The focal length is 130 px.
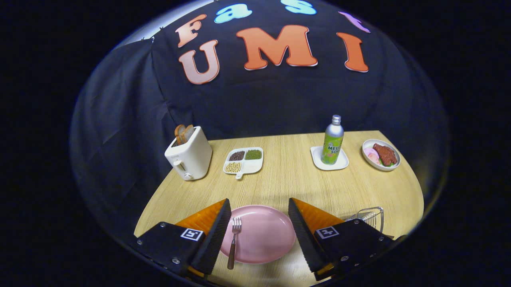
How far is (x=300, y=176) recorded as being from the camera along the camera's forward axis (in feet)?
1.34

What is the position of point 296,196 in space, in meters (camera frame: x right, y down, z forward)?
(0.109, 0.159, 0.349)

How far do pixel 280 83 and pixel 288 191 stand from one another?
53.9 centimetres

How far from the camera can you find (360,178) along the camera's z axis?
1.054ft

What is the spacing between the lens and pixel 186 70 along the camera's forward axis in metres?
0.55

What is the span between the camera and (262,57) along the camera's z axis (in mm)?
463

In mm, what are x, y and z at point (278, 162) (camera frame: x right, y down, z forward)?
(74, 60, 493)

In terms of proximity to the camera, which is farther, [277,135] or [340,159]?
[277,135]

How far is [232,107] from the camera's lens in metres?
0.69

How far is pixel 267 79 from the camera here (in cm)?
54.5

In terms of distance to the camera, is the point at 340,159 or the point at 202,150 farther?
the point at 202,150

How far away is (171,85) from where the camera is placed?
2.073ft

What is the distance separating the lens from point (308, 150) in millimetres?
515

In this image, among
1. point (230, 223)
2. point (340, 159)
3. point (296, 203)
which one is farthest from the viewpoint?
point (340, 159)

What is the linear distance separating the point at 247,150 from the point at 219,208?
0.47m

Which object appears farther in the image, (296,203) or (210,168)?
(210,168)

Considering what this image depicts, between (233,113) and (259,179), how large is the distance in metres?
0.48

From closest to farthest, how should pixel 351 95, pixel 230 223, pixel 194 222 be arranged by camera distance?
pixel 194 222 → pixel 230 223 → pixel 351 95

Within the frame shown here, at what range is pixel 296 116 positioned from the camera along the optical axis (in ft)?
2.13

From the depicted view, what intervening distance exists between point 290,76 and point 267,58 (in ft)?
0.51

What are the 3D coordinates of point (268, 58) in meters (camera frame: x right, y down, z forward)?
(0.042, -0.481, 0.465)

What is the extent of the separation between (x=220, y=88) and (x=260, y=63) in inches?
10.48

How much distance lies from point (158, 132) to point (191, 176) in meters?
0.60
